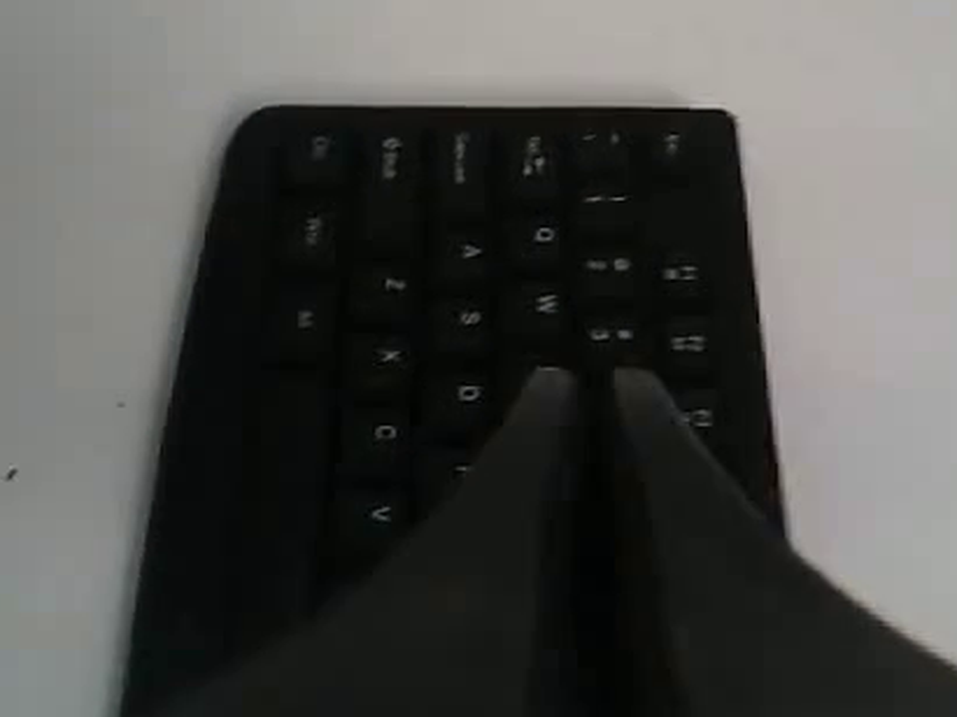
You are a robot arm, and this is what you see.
Along the line the hand is pointing, how far ahead of the fingertips does the keyboard at pixel (x=445, y=264) lie? Report lengths in centimeters.
16 cm in the pointing direction.
Where does the keyboard at pixel (x=445, y=264) sit laterally compared with the fingertips? Report lengths in centimeters.
Should be 3 cm left.
